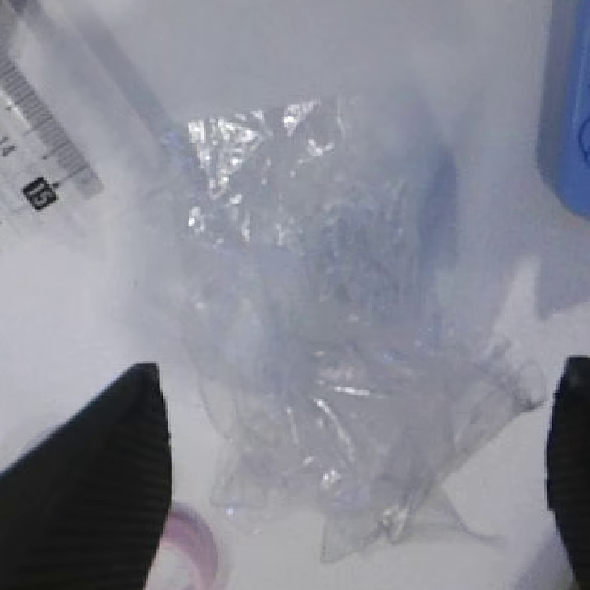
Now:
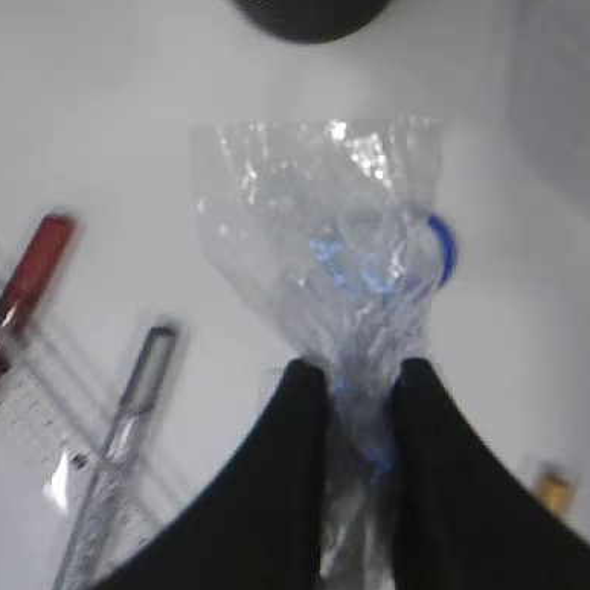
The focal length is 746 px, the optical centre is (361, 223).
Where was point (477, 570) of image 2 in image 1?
on the gripper
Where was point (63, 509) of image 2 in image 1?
out of view
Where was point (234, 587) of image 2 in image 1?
on the gripper
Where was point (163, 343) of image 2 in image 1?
out of view
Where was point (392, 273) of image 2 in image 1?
moved
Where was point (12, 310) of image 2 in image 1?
out of view
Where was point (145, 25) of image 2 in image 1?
out of view
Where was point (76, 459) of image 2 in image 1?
out of view
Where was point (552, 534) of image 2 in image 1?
on the gripper
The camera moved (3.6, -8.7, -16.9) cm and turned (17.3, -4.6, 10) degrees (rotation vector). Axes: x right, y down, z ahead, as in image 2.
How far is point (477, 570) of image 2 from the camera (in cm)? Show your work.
Same point in image 1: it moves with the camera, so can't triangulate
Depth by eye ≈ 6.6 cm
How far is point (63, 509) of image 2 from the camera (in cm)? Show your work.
Same point in image 1: out of view, so can't triangulate
Depth by eye ≈ 32.2 cm
